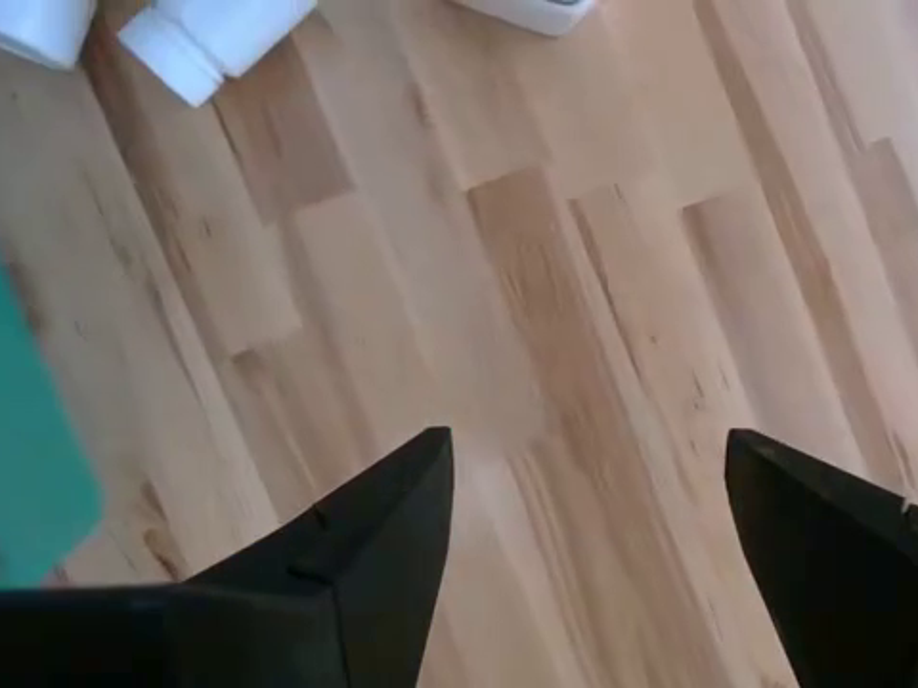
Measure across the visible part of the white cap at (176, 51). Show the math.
True span ≈ 1.9 cm
Opposite edges: (154, 74), (190, 39)
Span in pixels = √((190 - 154)² + (74 - 39)²) = 50 px
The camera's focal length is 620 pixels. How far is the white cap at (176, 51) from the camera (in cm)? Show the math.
Depth = focal length · true span / span in pixels = 620 · 1.9 / 50 = 23.6 cm
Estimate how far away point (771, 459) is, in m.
0.089
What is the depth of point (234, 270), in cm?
27.5
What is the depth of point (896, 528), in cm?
6.9
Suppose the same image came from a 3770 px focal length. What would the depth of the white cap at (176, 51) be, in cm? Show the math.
Depth = focal length · true span / span in pixels = 3770 · 1.9 / 50 = 143.3 cm
